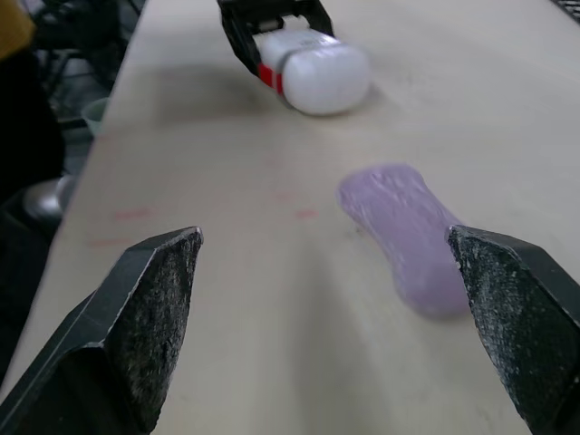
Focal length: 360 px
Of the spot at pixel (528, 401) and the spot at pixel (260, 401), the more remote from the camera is the spot at pixel (260, 401).
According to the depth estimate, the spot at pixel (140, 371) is 6.4 centimeters from the camera.
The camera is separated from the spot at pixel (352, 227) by 18.1 centimeters.
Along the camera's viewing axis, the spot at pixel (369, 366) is 12.8 centimeters out.
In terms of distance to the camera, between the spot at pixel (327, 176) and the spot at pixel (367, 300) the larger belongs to the spot at pixel (327, 176).
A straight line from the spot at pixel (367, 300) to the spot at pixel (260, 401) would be 6.0 centimeters long.
